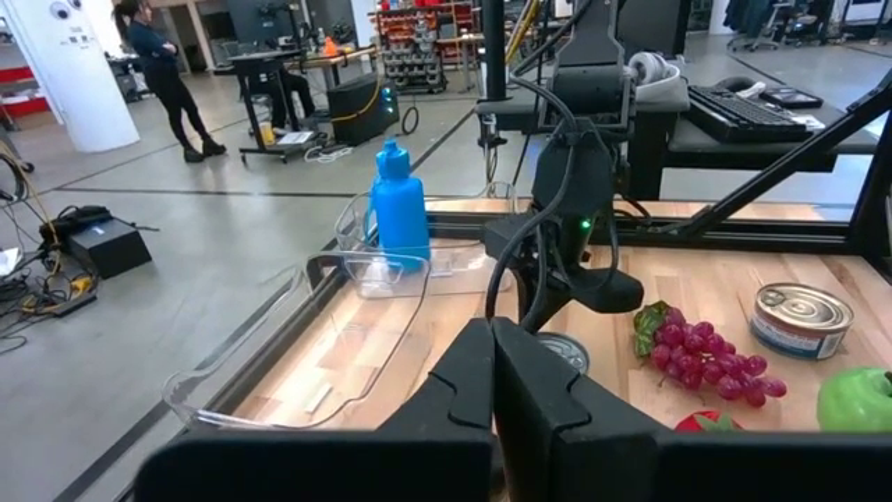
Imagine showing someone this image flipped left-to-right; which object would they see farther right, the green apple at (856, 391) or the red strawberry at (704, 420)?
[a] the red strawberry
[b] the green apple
[a]
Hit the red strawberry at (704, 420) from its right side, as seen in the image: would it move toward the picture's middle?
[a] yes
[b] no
[a]
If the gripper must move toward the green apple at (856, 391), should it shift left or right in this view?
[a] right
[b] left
[a]
